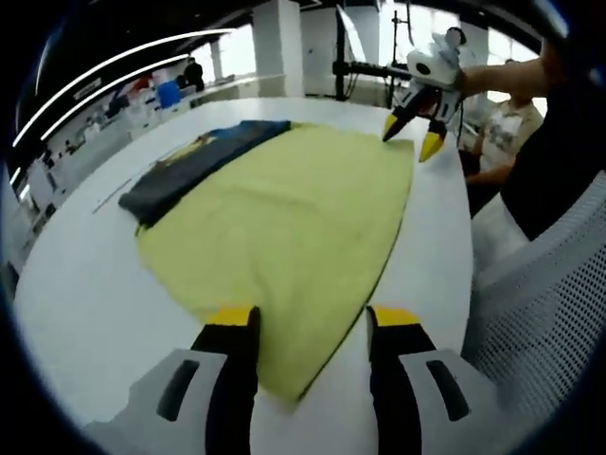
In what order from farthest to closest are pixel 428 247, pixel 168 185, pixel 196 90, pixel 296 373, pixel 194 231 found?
pixel 196 90 → pixel 168 185 → pixel 194 231 → pixel 428 247 → pixel 296 373

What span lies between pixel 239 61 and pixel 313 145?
5.68 metres

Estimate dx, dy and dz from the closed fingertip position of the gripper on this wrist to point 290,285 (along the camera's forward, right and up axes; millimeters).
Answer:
(12, -12, 6)

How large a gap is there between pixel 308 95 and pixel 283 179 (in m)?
5.17

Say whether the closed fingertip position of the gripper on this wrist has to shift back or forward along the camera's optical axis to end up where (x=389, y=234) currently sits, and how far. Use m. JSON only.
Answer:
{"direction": "forward", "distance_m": 0.042}

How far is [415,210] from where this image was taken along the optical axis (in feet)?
0.62

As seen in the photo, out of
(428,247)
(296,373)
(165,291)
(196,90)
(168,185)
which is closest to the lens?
(296,373)

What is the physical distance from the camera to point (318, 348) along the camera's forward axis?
0.10m

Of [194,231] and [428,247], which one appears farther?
[194,231]

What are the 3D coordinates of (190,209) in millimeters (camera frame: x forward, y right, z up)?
(201, -139, 15)

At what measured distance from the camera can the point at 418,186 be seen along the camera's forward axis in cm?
22.0

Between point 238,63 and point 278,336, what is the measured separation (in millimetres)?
5944

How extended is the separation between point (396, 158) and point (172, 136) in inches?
23.78

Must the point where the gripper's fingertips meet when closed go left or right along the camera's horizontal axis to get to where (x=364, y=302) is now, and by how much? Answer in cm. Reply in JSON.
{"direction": "right", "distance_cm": 3.8}

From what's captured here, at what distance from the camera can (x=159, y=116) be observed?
1509 millimetres

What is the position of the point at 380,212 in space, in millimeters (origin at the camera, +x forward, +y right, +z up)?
(187, 66, 9)

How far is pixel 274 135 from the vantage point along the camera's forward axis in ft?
1.12

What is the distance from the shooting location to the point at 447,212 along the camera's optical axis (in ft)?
0.61

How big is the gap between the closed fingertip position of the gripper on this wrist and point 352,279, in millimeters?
36

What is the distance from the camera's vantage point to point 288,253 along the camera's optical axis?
0.514 ft

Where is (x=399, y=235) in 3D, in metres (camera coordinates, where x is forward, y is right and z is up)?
(0.166, 0.078, -0.012)

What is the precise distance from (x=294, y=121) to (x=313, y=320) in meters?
0.37

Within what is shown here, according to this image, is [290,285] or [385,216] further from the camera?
[385,216]

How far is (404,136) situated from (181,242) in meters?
0.40

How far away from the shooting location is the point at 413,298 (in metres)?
0.12

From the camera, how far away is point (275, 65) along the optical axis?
318.3cm
